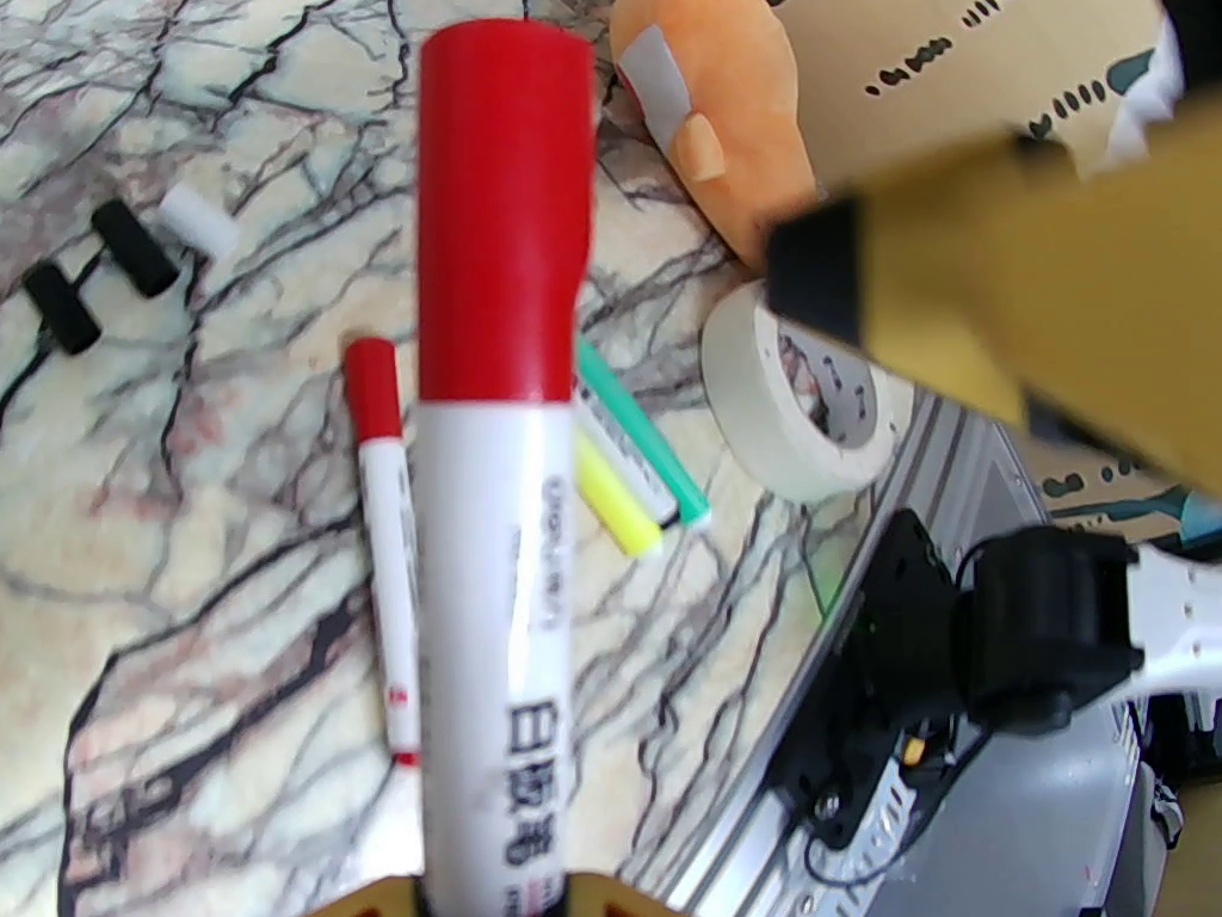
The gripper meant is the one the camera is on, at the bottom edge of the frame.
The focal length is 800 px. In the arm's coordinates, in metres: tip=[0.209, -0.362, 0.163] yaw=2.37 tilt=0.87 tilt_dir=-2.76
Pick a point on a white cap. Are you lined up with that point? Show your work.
White cap: at (196, 222)
Where the gripper would land if lowered straight down: (450, 881)
Error right in the picture: about -0.033 m
Error up in the picture: about 0.186 m
Picture right, in the arm's axes = (cos(yaw), sin(yaw)) = (cos(2.37), sin(2.37)) = (-0.717, 0.697)
Picture up, in the arm's axes = (-sin(yaw), cos(yaw)) = (-0.697, -0.717)
Move = error right * picture right + error up * picture up = -0.033 * (-0.717, 0.697) + 0.186 * (-0.697, -0.717) = (-0.106, -0.156) m
Goal = tip + move = (0.209, -0.362) + (-0.106, -0.156) = (0.103, -0.518) m
Distance to move = sqrt((-0.106)^2 + (-0.156)^2) = 0.189 m
Lined up (within 0.02 m)? 0.189 >= 0.02, so no
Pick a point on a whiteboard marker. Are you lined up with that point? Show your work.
Whiteboard marker: at (504, 209)
Where the gripper would land if lowered straight down: (450, 881)
Error right in the picture: about -0.015 m (measured in the arm's xy plane; from this camera angle, the point appears right of the landing spot)
Error up in the picture: about 0.062 m
Picture right, in the arm's axes = (cos(yaw), sin(yaw)) = (cos(2.37), sin(2.37)) = (-0.717, 0.697)
Picture up, in the arm's axes = (-sin(yaw), cos(yaw)) = (-0.697, -0.717)
Move = error right * picture right + error up * picture up = -0.015 * (-0.717, 0.697) + 0.062 * (-0.697, -0.717) = (-0.032, -0.055) m
Goal = tip + move = (0.209, -0.362) + (-0.032, -0.055) = (0.177, -0.417) m
Distance to move = sqrt((-0.032)^2 + (-0.055)^2) = 0.064 m
Lined up (within 0.02 m)? 0.064 >= 0.02, so no
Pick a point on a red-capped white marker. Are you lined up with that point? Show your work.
Red-capped white marker: at (371, 357)
Where the gripper would land if lowered straight down: (450, 881)
Error right in the picture: about 0.035 m (measured in the arm's xy plane; from this camera angle, the point appears left of the landing spot)
Error up in the picture: about 0.147 m
Picture right, in the arm's axes = (cos(yaw), sin(yaw)) = (cos(2.37), sin(2.37)) = (-0.717, 0.697)
Picture up, in the arm's axes = (-sin(yaw), cos(yaw)) = (-0.697, -0.717)
Move = error right * picture right + error up * picture up = 0.035 * (-0.717, 0.697) + 0.147 * (-0.697, -0.717) = (-0.128, -0.081) m
Goal = tip + move = (0.209, -0.362) + (-0.128, -0.081) = (0.081, -0.443) m
Distance to move = sqrt((-0.128)^2 + (-0.081)^2) = 0.151 m
Lined up (within 0.02 m)? 0.151 >= 0.02, so no
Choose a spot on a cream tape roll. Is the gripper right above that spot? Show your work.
Cream tape roll: at (812, 447)
Where the gripper would land if lowered straight down: (450, 881)
Error right in the picture: about 0.234 m
Error up in the picture: about 0.144 m
Picture right, in the arm's axes = (cos(yaw), sin(yaw)) = (cos(2.37), sin(2.37)) = (-0.717, 0.697)
Picture up, in the arm's axes = (-sin(yaw), cos(yaw)) = (-0.697, -0.717)
Move = error right * picture right + error up * picture up = 0.234 * (-0.717, 0.697) + 0.144 * (-0.697, -0.717) = (-0.268, 0.060) m
Goal = tip + move = (0.209, -0.362) + (-0.268, 0.060) = (-0.059, -0.302) m
Distance to move = sqrt((-0.268)^2 + 0.060^2) = 0.275 m
Lined up (within 0.02 m)? 0.275 >= 0.02, so no
